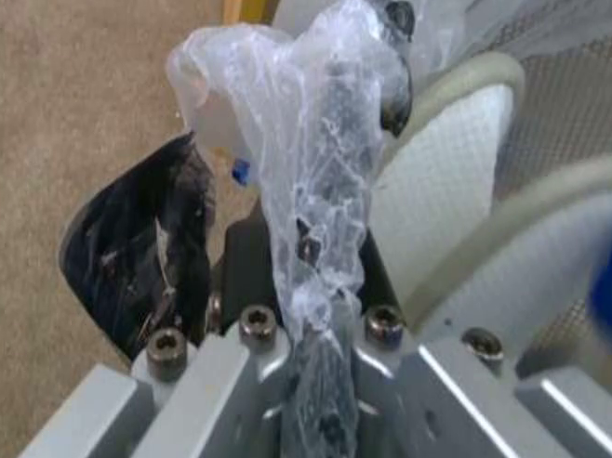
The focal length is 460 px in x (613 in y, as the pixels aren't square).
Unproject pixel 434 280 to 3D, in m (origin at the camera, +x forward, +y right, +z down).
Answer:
(0.152, 0.041, 0.012)

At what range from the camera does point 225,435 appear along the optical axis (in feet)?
0.260

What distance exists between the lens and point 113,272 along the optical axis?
135 millimetres

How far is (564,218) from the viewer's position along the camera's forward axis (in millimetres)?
152

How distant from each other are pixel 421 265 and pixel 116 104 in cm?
48.6

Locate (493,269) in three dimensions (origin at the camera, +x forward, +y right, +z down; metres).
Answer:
(0.151, 0.058, 0.009)

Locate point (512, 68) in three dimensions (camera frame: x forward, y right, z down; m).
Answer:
(0.154, 0.066, -0.039)

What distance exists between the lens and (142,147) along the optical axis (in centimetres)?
51.2

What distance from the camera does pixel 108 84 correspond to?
552 mm

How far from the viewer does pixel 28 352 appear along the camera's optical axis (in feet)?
1.223

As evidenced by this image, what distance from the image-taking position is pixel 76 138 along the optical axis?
496 millimetres

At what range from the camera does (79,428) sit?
0.232 ft

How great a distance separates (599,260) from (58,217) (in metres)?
0.449

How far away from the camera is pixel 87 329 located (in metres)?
0.401

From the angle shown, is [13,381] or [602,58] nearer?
[602,58]

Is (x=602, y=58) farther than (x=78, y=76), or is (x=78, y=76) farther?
(x=78, y=76)

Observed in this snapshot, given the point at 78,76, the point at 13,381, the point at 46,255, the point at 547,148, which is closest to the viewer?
the point at 547,148

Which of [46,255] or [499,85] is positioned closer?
[499,85]

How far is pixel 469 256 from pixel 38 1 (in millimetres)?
661

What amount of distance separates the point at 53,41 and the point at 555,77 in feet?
1.948

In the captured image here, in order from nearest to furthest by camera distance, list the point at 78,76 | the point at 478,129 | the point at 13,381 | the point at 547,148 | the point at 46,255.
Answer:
the point at 478,129
the point at 547,148
the point at 13,381
the point at 46,255
the point at 78,76
